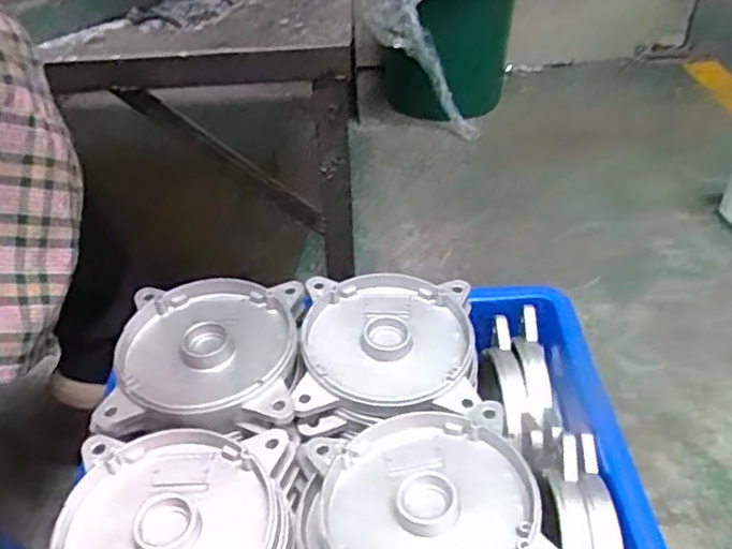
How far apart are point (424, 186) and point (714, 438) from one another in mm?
762

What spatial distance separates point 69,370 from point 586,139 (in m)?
1.175

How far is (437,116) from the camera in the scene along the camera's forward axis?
1.548 meters

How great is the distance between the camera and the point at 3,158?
53.4 centimetres

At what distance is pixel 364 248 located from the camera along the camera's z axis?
121.8cm

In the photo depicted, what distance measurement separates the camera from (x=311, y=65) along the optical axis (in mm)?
726

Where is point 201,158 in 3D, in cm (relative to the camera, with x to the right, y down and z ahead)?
(-20.3, -14.4, 84.2)

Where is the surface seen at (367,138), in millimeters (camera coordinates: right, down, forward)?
(4, -304, 1528)

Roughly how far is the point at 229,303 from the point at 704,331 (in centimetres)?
76.2

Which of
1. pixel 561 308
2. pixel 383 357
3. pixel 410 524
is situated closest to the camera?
pixel 410 524

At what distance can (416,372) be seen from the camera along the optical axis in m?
0.535

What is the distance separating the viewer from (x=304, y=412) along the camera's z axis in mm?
528

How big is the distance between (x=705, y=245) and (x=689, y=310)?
0.190 metres

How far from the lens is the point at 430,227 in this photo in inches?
47.64

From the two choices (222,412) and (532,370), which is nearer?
(222,412)

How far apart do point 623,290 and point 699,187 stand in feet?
1.384

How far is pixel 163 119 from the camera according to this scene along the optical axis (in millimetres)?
780

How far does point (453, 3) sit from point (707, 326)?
0.824 m

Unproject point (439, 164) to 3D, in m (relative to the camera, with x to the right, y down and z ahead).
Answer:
(0.160, -0.239, 1.482)

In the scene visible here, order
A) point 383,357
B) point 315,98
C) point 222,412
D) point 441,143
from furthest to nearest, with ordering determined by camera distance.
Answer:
point 441,143 → point 315,98 → point 383,357 → point 222,412

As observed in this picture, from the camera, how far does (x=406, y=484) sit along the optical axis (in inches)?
17.86

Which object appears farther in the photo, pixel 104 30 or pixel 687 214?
pixel 687 214

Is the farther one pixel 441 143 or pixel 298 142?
pixel 441 143
